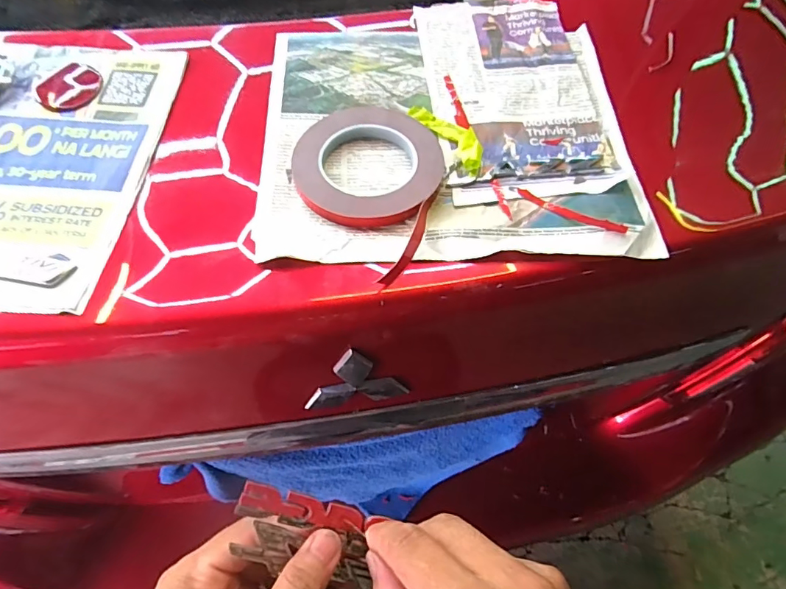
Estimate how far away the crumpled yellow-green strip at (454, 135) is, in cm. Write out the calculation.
Edge pixels: (415, 106), (477, 176)
Physical size ≈ 8.2 cm
Apparent size = √((477 − 415)² + (176 − 106)²) = 94 px
Focal length ≈ 470 px
Distance = focal length × physical size / apparent size = 470 × 8.2 / 94 = 41.0 cm
